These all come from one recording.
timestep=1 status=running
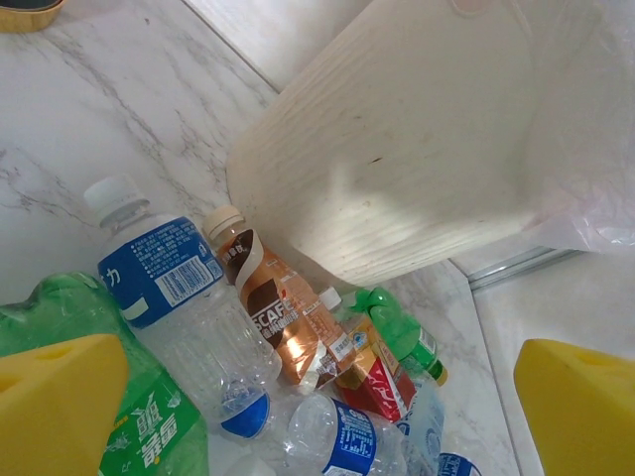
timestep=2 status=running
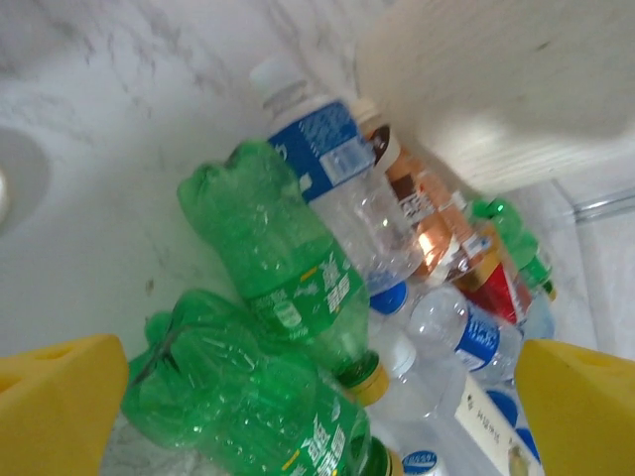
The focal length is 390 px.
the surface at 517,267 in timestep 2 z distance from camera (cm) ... 40.4
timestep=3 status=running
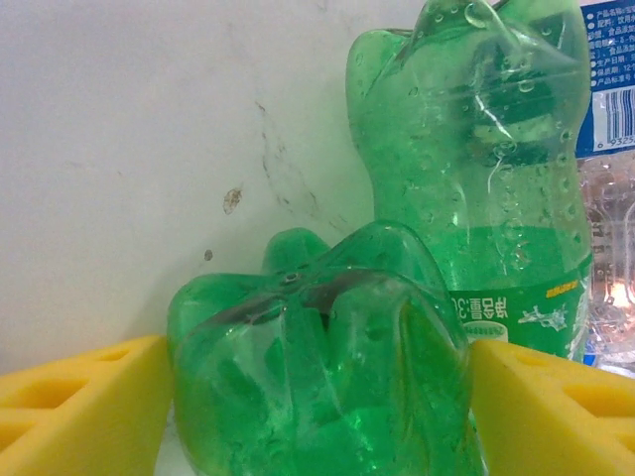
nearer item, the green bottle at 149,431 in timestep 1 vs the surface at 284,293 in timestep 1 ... green bottle at 149,431 in timestep 1
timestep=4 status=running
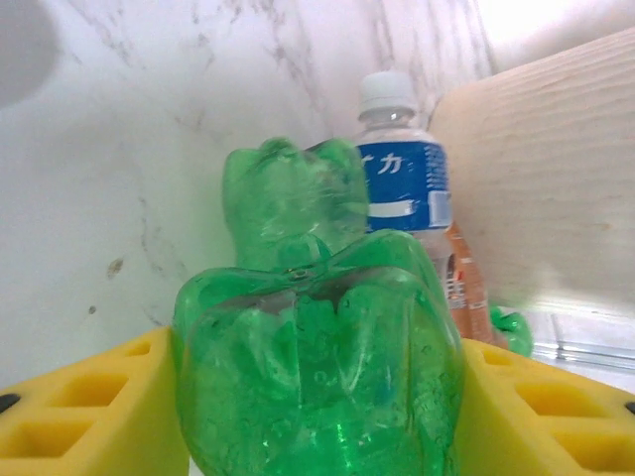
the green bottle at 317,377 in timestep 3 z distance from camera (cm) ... 6.7
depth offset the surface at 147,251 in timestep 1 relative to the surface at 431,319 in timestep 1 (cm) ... -40.9
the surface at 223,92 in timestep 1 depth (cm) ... 44.7
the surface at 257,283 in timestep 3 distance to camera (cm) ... 9.2
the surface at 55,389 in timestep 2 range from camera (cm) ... 7.0
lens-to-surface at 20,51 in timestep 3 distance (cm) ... 7.6
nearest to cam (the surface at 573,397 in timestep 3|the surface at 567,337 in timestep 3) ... surface at 573,397 in timestep 3
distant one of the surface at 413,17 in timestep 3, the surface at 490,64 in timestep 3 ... surface at 413,17 in timestep 3
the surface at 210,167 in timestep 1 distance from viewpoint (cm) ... 37.5
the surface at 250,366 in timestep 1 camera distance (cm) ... 24.1
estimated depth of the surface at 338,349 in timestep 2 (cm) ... 20.5
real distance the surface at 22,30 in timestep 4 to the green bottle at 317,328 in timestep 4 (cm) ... 13.4
